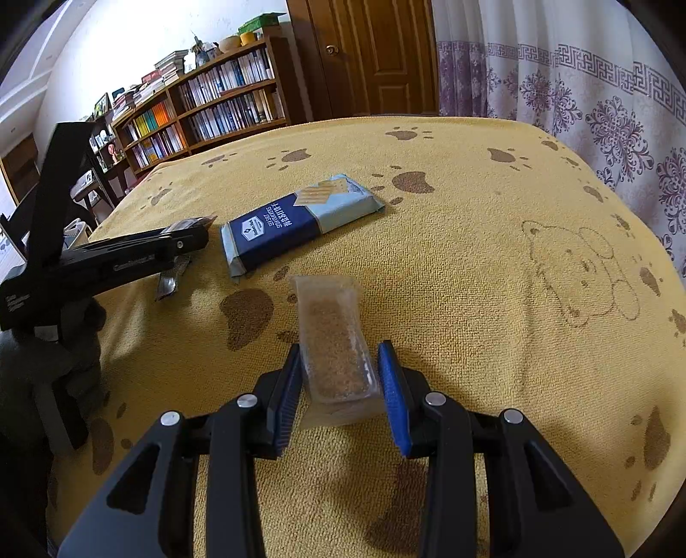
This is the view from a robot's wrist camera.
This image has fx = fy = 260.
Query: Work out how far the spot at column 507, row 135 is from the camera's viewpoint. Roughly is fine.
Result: 0.29 m.
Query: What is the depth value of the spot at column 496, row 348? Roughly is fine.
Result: 0.11 m.
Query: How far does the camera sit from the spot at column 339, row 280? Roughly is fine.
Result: 0.16 m.
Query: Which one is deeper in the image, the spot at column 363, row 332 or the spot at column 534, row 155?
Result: The spot at column 534, row 155.
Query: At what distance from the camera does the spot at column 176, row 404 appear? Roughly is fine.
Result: 0.12 m.
